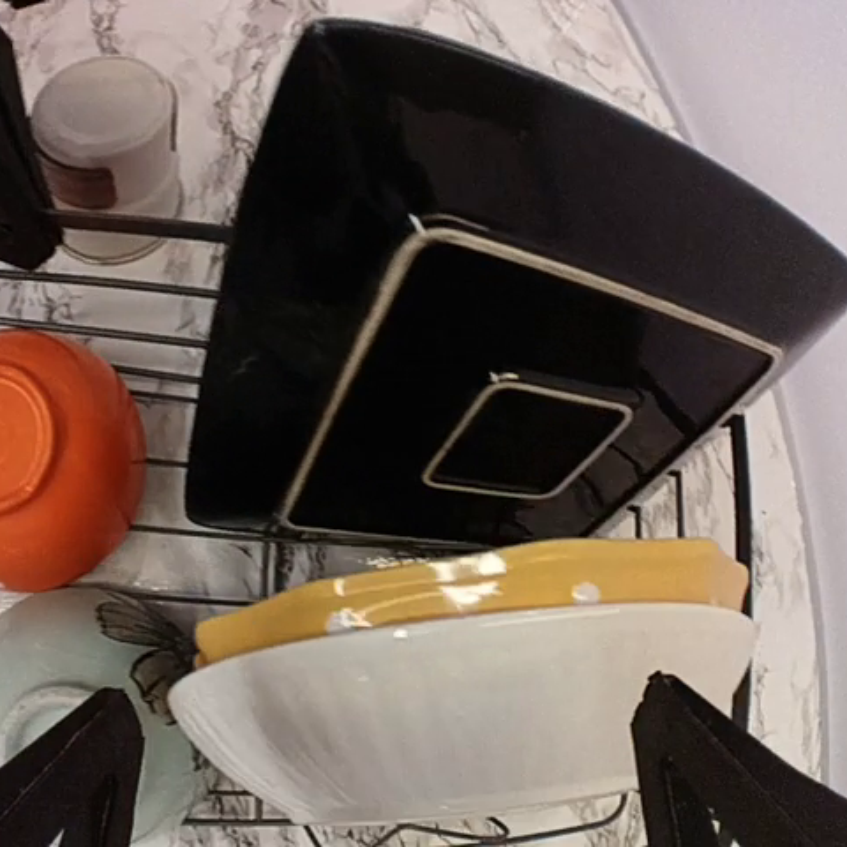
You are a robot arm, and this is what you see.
Suppose a sheet of paper hides the photo's left half. Would most of the orange bowl at [23, 445] be hidden?
Answer: yes
Suppose the image is mirrored across its horizontal midline. Is the orange bowl at [23, 445] then left or right of centre?
Answer: left
